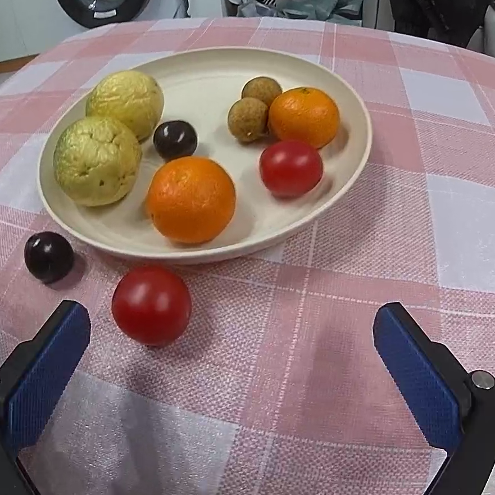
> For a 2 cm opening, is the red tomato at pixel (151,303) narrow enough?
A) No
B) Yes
A) No
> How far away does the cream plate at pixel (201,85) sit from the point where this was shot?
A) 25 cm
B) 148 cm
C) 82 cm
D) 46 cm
A) 25 cm
